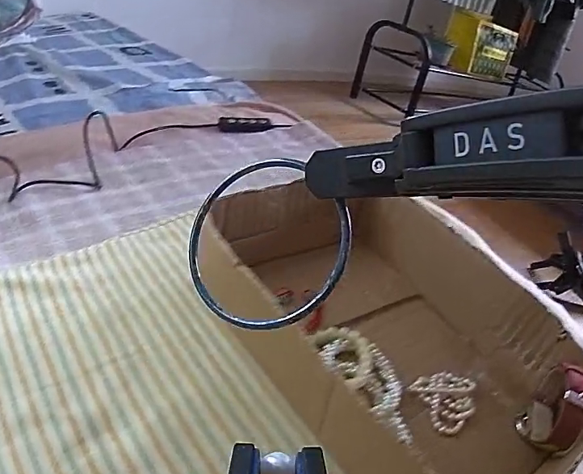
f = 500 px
Distance of point (580, 342) from the lens? Answer in a sentence.
=> That's 287 mm.
Say the depth of the pearl earring located at (276, 469). Tell me briefly.
=> 107 mm from the camera.
For this image, determine the depth of point (180, 402). Answer in a sentence.
=> I'd say 259 mm.
Has point (437, 303) got more than 700 mm of space between it and the camera? Yes or no?
=> No.
depth check: point (435, 259) beyond point (213, 265)? Yes or no?
=> Yes.
what depth is point (511, 453) at
Tell me briefly.
=> About 268 mm from the camera.
